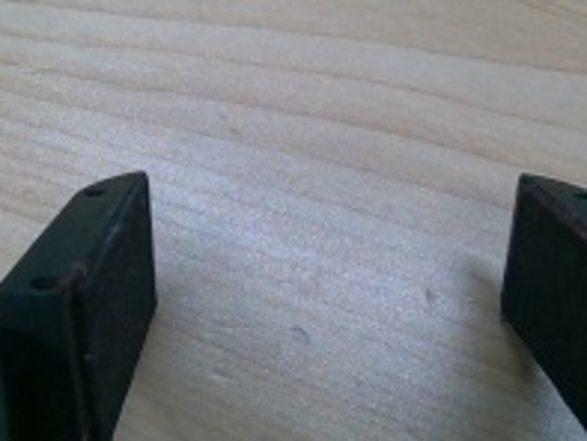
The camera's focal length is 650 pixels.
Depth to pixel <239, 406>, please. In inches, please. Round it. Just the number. 4
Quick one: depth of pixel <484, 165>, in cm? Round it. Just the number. 13
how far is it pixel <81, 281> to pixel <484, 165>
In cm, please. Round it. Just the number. 8
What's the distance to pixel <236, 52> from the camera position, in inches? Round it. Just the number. 5
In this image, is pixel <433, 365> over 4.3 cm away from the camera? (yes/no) yes
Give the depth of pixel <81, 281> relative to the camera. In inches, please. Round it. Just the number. 3
